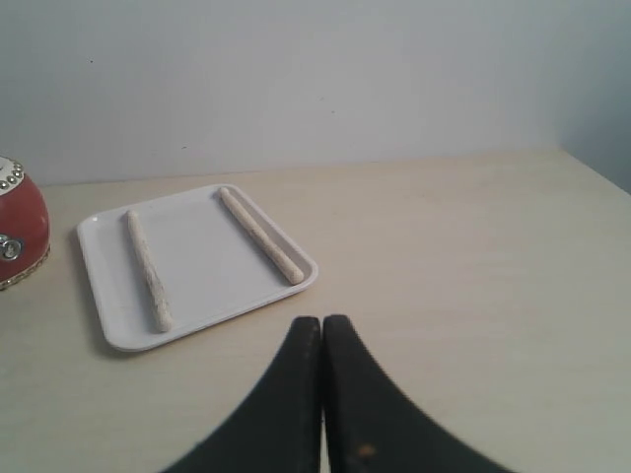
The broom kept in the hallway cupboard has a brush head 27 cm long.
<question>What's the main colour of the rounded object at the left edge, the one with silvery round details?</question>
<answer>Dark red</answer>
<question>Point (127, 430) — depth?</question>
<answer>13.2in.</answer>
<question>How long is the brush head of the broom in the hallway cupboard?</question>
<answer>27 cm</answer>
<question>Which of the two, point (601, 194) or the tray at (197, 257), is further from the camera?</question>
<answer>Point (601, 194).</answer>
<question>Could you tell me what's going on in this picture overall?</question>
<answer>A light wood-toned surface sits against a plain pale wall, and most of it is empty. On the left, two thin, pale sticks lie in a shallow container, next to a rounded object that is cut off by the edge of the photo. The dark tips of a gripper reach in from the bottom.</answer>
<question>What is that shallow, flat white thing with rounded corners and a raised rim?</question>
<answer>A tray</answer>
